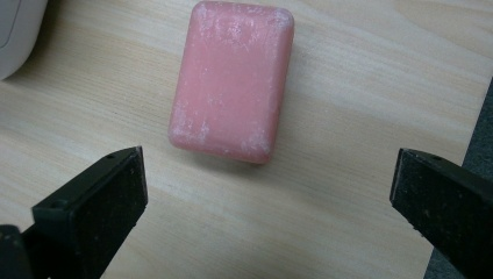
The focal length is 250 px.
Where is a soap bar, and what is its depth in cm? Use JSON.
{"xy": [233, 81], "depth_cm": 12.2}
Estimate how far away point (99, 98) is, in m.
0.165
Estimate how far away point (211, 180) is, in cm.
15.2
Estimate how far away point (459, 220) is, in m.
0.065
